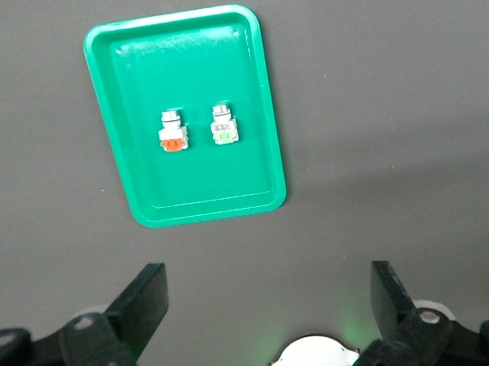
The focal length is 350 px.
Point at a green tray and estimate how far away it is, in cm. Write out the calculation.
Pixel: (190, 61)
Endpoints: (168, 14), (201, 220)
Size in pixels = √((201 - 168)² + (220 - 14)²) = 209 px
Real size ≈ 33.2 cm
Distance = focal length · real size / size in pixels = 350 · 33.2 / 209 = 55.6 cm
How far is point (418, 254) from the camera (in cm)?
65.7
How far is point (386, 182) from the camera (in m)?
0.62
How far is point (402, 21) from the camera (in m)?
0.54
